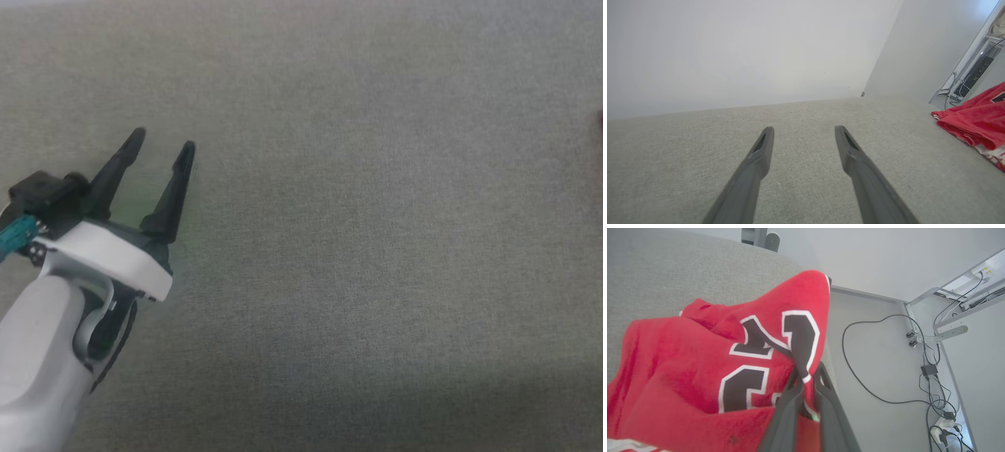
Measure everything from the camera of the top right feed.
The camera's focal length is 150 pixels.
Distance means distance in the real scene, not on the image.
- point (682, 79) to point (643, 166) dist: 26.0 centimetres
- distance between point (859, 45) and the pale wall located at (731, 55): 44.6 centimetres
- the pale wall located at (731, 55) depth: 38.3 centimetres
- straight-line distance point (844, 106) to point (652, 63): 43.4 centimetres
- Euclidean point (633, 82)–point (936, 176): 60.4 centimetres
- deeper object, point (633, 82) vs point (936, 176): point (633, 82)
- point (682, 79) depth: 35.8 centimetres
- distance to point (859, 45) minus distance to point (652, 63): 25.1 centimetres
